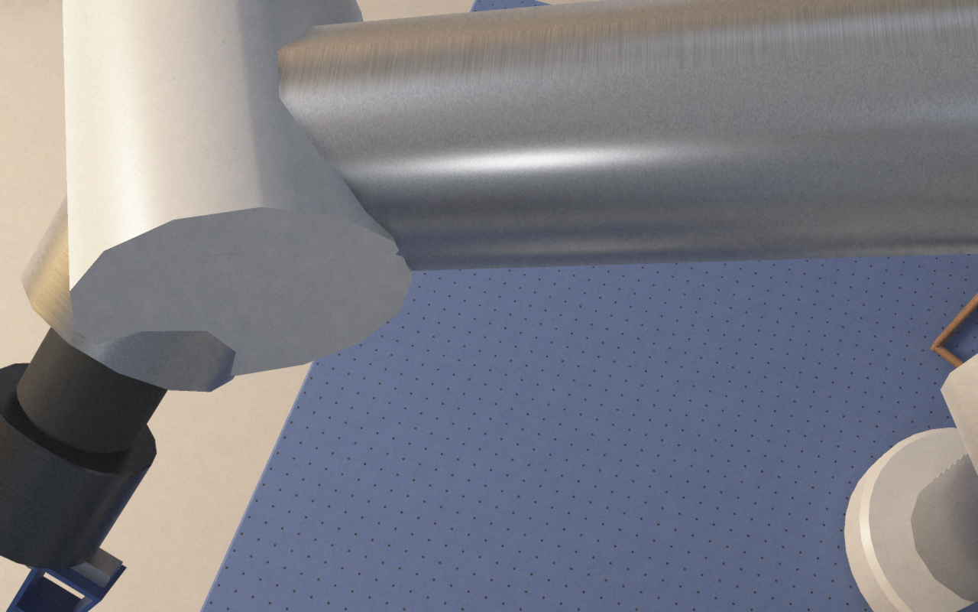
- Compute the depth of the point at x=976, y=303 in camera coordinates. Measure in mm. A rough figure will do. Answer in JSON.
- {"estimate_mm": 651}
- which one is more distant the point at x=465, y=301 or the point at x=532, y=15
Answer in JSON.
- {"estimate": "point at x=465, y=301"}
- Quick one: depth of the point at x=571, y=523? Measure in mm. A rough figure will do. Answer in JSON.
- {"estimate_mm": 648}
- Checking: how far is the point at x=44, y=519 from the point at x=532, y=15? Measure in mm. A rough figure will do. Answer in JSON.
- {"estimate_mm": 239}
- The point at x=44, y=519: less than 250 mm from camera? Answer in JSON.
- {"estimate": false}
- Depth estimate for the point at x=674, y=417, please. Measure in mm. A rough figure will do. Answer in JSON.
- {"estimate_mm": 683}
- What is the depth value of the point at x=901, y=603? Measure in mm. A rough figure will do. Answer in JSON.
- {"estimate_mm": 598}
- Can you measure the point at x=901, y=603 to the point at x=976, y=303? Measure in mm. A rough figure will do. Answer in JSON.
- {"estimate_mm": 190}
